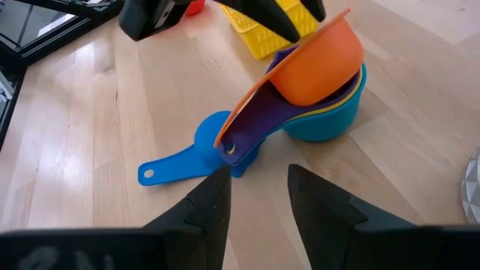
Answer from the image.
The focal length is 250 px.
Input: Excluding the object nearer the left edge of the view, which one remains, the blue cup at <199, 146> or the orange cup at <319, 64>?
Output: the orange cup
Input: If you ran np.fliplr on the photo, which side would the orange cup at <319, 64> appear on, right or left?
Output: left
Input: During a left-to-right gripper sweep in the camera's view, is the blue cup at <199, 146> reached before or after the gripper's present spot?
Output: before
